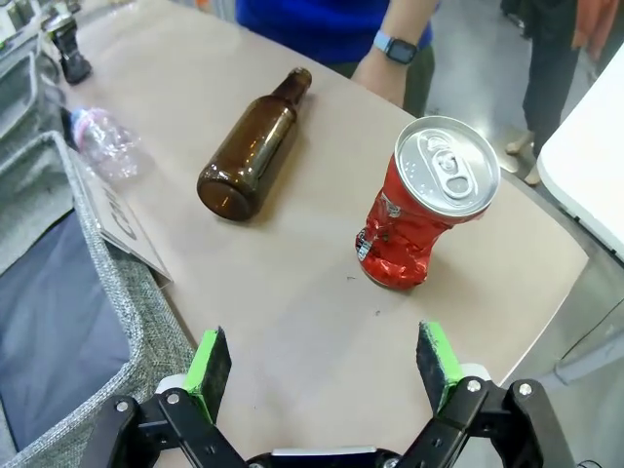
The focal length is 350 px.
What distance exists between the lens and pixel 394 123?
1.131 feet

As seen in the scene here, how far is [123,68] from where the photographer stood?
503mm

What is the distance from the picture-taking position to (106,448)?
0.066m

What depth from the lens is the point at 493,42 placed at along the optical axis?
207.3 cm

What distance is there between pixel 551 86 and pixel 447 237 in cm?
123.2

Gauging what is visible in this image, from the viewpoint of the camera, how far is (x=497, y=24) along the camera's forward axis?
7.443 ft

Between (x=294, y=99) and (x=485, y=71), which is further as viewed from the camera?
(x=485, y=71)

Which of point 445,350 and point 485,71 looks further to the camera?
point 485,71

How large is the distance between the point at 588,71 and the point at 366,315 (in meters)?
1.699

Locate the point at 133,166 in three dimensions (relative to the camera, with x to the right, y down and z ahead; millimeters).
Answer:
(-187, -79, 329)

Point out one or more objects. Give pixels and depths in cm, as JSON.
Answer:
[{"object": "red can", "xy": [425, 204], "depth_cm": 14.1}, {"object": "baskets", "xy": [60, 302], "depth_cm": 25.1}]

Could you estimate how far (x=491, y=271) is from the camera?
0.245m

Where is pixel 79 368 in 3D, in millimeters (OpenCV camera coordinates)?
(-180, 97, 218)

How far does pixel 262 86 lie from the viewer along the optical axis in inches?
15.93

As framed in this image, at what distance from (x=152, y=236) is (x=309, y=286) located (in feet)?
0.487

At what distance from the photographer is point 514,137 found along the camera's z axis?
4.881 feet

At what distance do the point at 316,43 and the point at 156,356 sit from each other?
1.626 ft

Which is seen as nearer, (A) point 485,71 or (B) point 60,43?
(B) point 60,43
